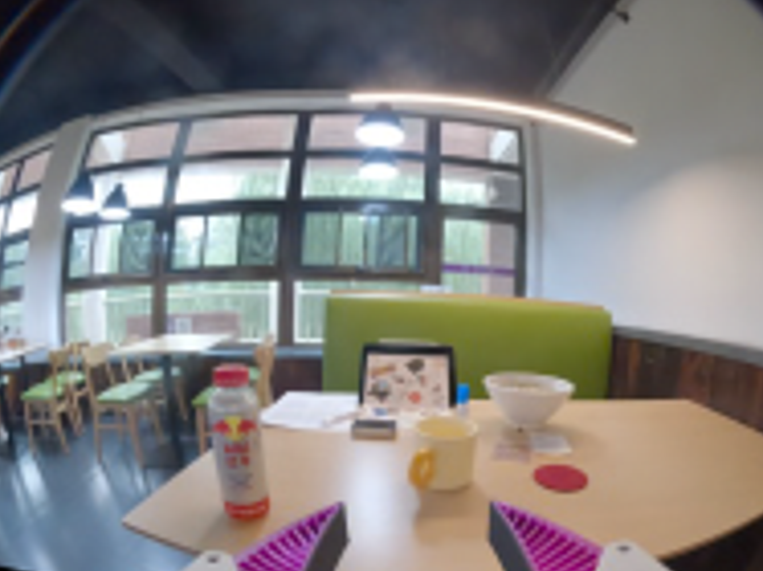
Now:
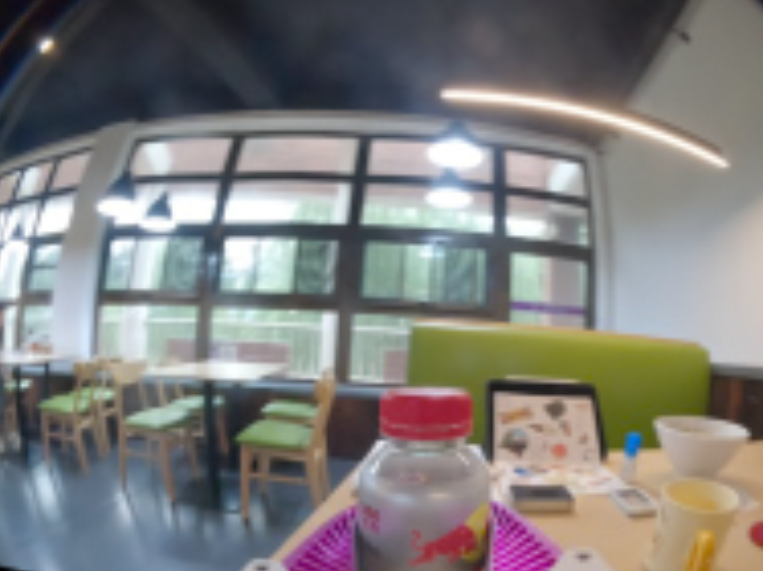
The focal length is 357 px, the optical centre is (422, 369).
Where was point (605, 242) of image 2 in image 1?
[536, 208]
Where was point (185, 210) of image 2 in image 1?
[139, 194]
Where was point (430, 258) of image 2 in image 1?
[364, 227]
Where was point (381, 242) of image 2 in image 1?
[319, 213]
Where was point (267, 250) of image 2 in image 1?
[214, 226]
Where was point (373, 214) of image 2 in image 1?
[312, 186]
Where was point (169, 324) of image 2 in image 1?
[127, 301]
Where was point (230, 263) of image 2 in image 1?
[181, 240]
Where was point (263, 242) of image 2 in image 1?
[210, 219]
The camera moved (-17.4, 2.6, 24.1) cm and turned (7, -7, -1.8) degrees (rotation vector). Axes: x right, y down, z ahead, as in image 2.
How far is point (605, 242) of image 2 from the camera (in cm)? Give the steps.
Match in image 1: (536, 208)
Lens distortion: too large to triangulate
Depth by eye ≈ 282.6 cm
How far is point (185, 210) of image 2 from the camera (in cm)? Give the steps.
Match in image 1: (139, 194)
Lens distortion: too large to triangulate
Depth by eye ≈ 256.1 cm
